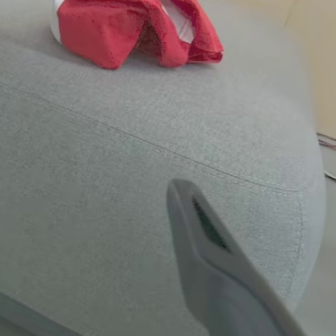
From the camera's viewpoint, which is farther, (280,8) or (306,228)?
(280,8)

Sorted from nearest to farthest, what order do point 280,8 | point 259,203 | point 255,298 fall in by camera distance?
point 255,298, point 259,203, point 280,8

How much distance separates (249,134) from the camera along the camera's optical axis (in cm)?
43.1

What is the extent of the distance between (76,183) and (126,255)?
80 mm

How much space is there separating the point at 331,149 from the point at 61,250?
1.159 m

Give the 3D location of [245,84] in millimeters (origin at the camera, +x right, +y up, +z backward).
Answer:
(85, 94, -521)

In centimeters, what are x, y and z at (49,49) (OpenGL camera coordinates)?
(-12.6, 12.8, -45.5)

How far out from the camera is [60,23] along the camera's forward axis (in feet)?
1.433

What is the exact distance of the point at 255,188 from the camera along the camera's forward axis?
0.394 metres

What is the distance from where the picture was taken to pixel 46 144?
1.285ft

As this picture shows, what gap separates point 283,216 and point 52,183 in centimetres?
20.4

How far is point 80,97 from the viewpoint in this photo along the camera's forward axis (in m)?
0.411

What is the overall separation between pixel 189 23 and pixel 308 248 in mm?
253

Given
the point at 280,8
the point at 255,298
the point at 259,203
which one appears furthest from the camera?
the point at 280,8

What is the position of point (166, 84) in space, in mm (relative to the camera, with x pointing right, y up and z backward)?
(-3, 85, -456)

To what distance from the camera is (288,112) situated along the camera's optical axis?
1.670 feet

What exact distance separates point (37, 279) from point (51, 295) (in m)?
0.022

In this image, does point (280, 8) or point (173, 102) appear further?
point (280, 8)

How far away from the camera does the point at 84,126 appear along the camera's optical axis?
0.396 m

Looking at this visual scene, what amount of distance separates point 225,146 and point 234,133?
2.2cm

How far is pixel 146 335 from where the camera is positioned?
410 millimetres

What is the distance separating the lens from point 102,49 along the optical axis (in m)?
0.435

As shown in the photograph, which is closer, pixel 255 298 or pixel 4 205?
pixel 255 298
